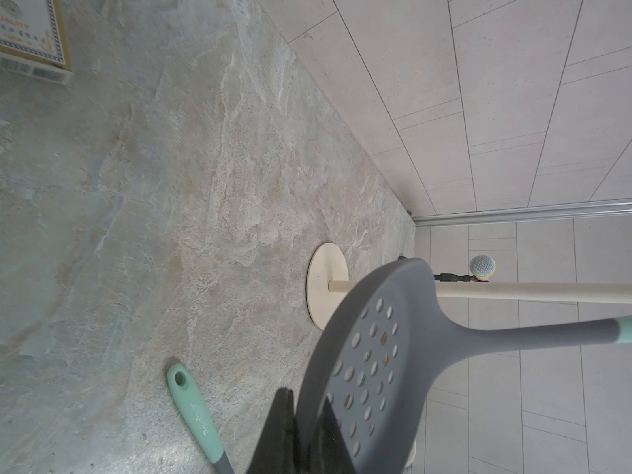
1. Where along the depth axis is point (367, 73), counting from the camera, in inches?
Close to 17.8 inches.
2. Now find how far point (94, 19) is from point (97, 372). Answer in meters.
0.237 meters
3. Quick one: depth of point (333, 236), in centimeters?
That's 47.1 centimeters.
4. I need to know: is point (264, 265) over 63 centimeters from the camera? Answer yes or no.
no
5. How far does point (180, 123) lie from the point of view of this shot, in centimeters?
Point (180, 123) sits about 24.0 centimeters away.
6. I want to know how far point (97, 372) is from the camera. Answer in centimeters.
It's about 17.7 centimeters away.
